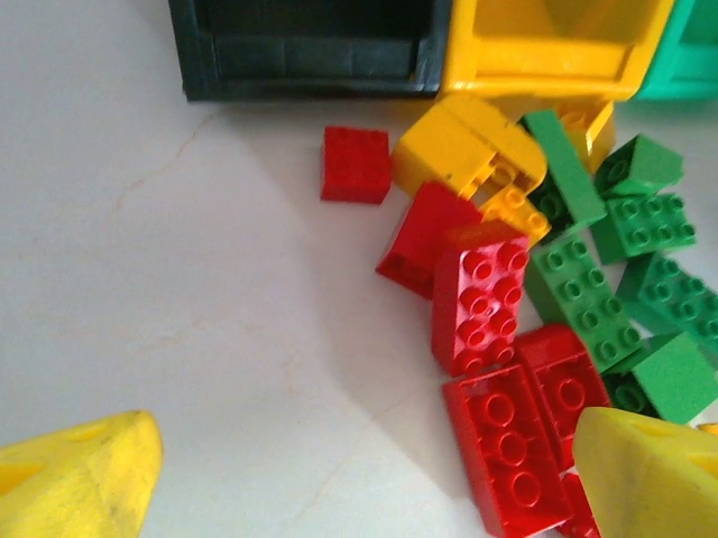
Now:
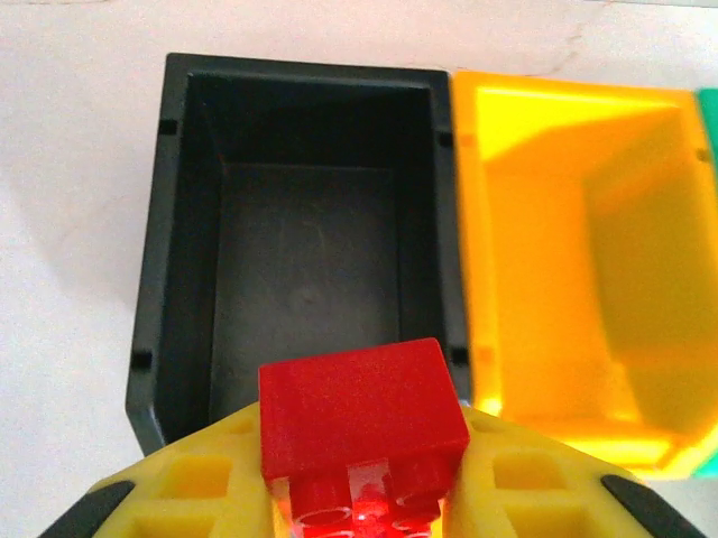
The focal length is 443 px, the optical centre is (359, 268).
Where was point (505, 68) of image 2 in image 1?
out of view
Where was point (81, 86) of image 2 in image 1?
out of view
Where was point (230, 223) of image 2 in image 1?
out of view
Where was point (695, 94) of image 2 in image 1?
out of view
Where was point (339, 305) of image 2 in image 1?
out of view
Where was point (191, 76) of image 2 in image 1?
out of view
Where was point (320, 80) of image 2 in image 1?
out of view
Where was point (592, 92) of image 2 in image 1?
out of view
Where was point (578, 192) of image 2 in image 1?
out of view
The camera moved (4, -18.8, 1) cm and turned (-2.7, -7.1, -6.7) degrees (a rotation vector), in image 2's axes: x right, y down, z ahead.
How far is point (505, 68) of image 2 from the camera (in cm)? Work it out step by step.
Same point in image 1: out of view, so can't triangulate
Estimated depth ~ 29.4 cm
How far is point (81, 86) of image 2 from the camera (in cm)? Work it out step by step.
Same point in image 1: out of view, so can't triangulate
Estimated depth ~ 25.4 cm
